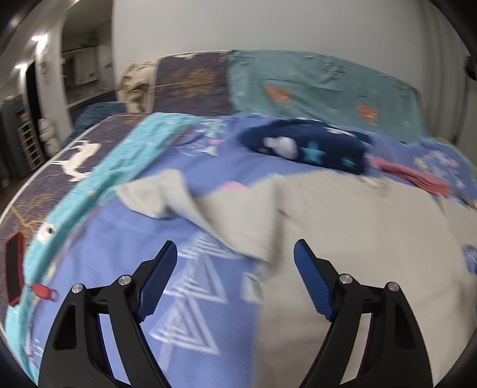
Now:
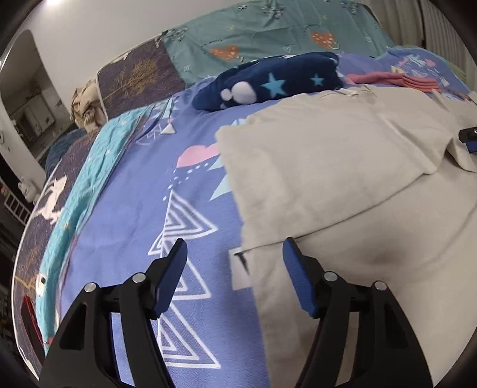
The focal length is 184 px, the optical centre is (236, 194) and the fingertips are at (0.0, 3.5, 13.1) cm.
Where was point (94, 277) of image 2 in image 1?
[110, 252]
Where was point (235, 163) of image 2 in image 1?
[267, 213]
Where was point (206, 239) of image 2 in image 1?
[231, 261]
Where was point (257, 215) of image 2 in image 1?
[275, 257]
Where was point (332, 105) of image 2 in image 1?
[352, 190]
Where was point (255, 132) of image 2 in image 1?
[289, 194]
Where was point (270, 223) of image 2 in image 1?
[282, 265]
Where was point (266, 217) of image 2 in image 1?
[282, 260]
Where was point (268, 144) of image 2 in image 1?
[297, 209]
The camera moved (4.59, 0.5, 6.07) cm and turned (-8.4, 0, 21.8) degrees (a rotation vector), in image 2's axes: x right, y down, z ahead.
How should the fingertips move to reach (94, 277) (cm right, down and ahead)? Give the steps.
Match in image 1: (110, 252)
Lens distortion: too large to triangulate
Estimated depth: about 18.3 cm
Right of the camera: about -20.3 cm
Down from the camera: about 11.9 cm
From the fingertips = (right, down, depth) - fingertips = (-20.3, 11.9, 18.3) - (0.0, 3.5, 13.1) = (-20.3, 8.4, 5.2) cm
Between the fingers? no
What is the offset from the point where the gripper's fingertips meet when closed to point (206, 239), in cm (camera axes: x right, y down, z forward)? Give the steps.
Match in image 1: (231, 261)
Lens distortion: small
With the camera's turn undone = (231, 261) rotated by (8.4, 0, -21.8) degrees = (250, 230)
Disparity in x = 250 - 206 = 44 px
Pixels from centre = 250 - 236 = 14 px
Depth = (focal length * move right - pixels from centre * move ahead) / disparity = (184 * 4.59 - 14 * 6.07) / 44 = (844.56 - 84.98) / 44 = 759.58 / 44 = 17.3 cm
Right of the camera: about -2.9 cm
Down from the camera: about 4.4 cm
From the fingertips = (right, down, depth) - fingertips = (-2.9, 4.4, 17.3) - (0.0, 3.5, 13.1) = (-2.9, 0.9, 4.2) cm
Between the fingers? no
